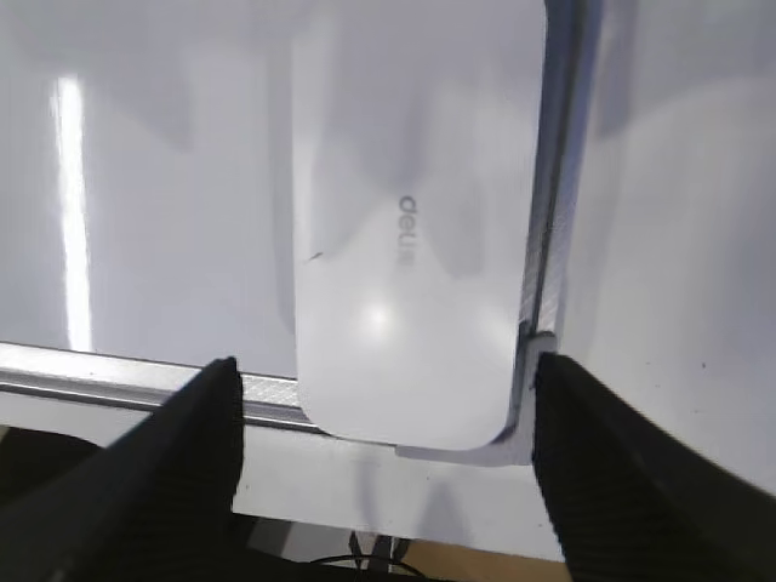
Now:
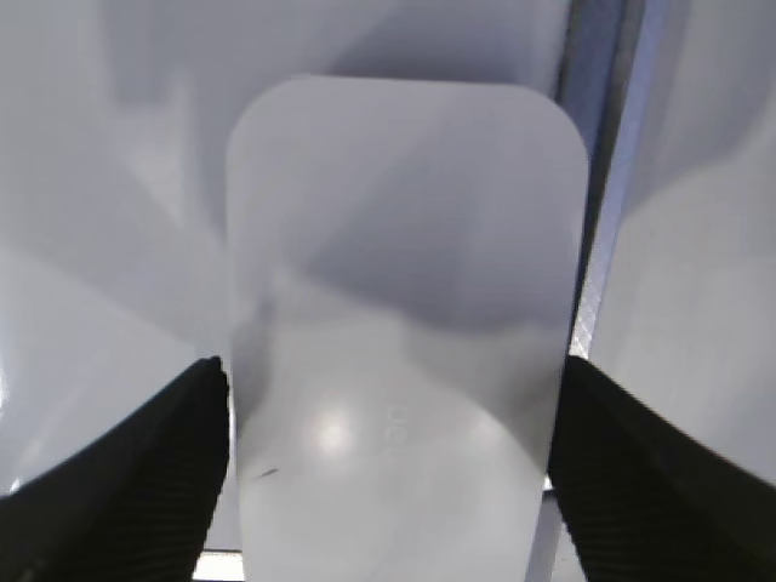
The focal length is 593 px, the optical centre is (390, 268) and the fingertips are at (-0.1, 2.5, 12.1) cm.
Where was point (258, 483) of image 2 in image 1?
[308, 264]
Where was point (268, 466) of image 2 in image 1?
[315, 251]
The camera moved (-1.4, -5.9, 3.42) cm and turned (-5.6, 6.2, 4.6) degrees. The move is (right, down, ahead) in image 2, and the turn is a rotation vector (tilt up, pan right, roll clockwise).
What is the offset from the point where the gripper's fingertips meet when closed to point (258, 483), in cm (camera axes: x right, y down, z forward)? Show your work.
In image 1: (308, 264)
Lens distortion: small
With the camera's turn undone = (308, 264) rotated by (5.6, -6.2, -4.6) degrees = (238, 215)
Shift in y = 215 − 483 = -268 px
Pixels from centre = 215 − 268 = -53 px
Depth = (focal length × move down − pixels from centre × move ahead) / shift = (593 × (-5.9) − (-53) × 3.42) / (-268) = (-3498.7 − (-181.26)) / (-268) = -3317.44 / (-268) = 12.4 cm
Right of the camera = (x − centre x) × depth / focal length = (258 − 390) × 12.4 / 593 = -2.8 cm
Down from the camera = (y − centre y) × depth / focal length = (483 − 268) × 12.4 / 593 = 4.5 cm
From the fingertips = (right, down, depth) − fingertips = (-2.8, 4.5, 12.4) − (-0.1, 2.5, 12.1) = (-2.7, 2.0, 0.3) cm
If I closed now, would that point be between the fingertips? no
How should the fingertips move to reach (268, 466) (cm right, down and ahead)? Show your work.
In image 1: (315, 251)
Lens distortion: small
With the camera's turn undone = (315, 251) rotated by (5.6, -6.2, -4.6) degrees = (244, 201)
Shift in y = 201 − 466 = -265 px
Pixels from centre = 201 − 268 = -67 px
Depth = (focal length × move down − pixels from centre × move ahead) / shift = (593 × (-5.9) − (-67) × 3.42) / (-265) = (-3498.7 − (-229.14)) / (-265) = -3269.56 / (-265) = 12.3 cm
Right of the camera = (x − centre x) × depth / focal length = (268 − 390) × 12.3 / 593 = -2.5 cm
Down from the camera = (y − centre y) × depth / focal length = (466 − 268) × 12.3 / 593 = 4.1 cm
From the fingertips = (right, down, depth) − fingertips = (-2.5, 4.1, 12.3) − (-0.1, 2.5, 12.1) = (-2.4, 1.6, 0.2) cm
If I closed now, would that point be between the fingertips? maybe
